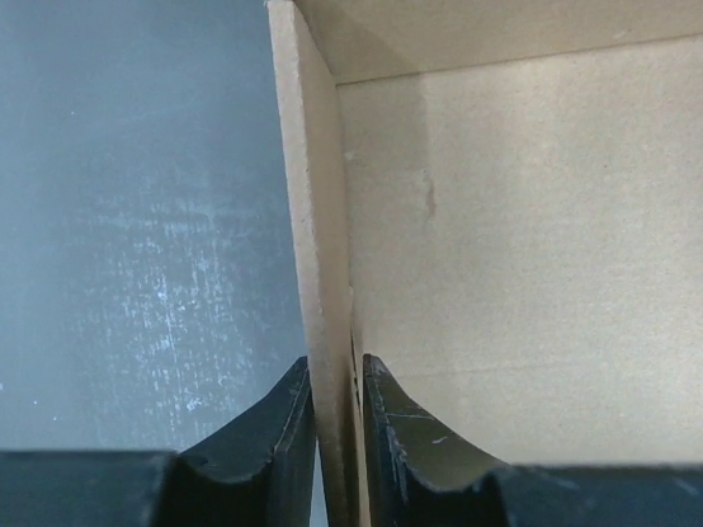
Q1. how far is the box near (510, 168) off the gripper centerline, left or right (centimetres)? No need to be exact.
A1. right by 5 cm

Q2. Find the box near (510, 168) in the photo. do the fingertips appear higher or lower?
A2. lower

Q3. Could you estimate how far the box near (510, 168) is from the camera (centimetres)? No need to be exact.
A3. 15 cm

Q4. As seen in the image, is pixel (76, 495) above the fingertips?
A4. no

